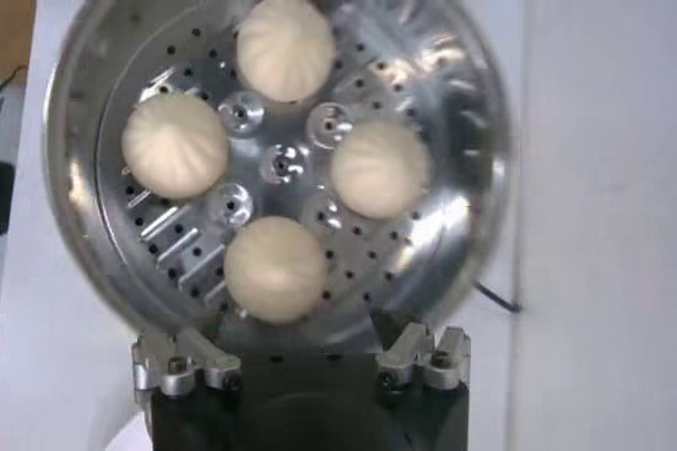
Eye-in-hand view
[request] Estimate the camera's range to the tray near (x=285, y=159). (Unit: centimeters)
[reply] 32.2 cm
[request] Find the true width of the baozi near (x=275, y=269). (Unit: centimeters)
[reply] 6.7 cm
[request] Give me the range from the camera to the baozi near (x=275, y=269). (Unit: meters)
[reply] 0.265 m
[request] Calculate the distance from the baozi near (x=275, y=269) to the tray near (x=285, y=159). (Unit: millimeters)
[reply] 99 mm
